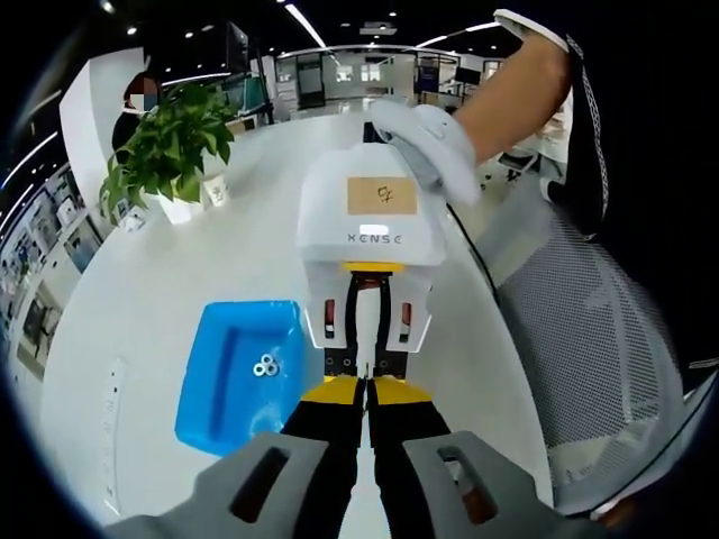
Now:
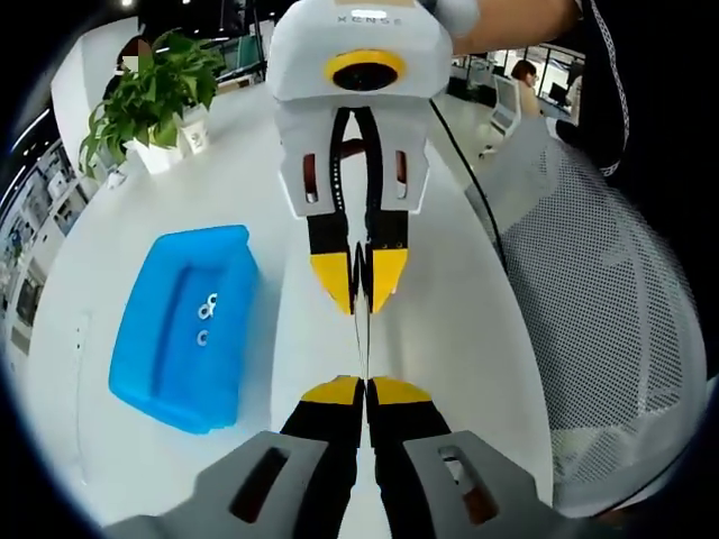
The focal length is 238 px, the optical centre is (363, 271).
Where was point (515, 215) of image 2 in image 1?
[511, 267]
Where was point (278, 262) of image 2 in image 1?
hidden
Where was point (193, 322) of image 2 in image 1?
[249, 378]
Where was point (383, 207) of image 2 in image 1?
moved
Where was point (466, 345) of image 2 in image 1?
[473, 384]
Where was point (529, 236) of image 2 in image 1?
[525, 286]
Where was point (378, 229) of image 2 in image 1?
moved
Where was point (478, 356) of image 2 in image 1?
[482, 392]
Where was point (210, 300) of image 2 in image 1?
[264, 359]
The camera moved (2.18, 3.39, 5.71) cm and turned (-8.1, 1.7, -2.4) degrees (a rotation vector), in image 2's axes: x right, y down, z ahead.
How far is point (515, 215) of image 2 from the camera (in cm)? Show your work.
Match in image 1: (511, 267)
Lens distortion: too large to triangulate
Depth ≈ 27.3 cm
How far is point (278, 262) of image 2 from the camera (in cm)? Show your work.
Match in image 1: hidden, so can't triangulate
Depth ≈ 22.7 cm
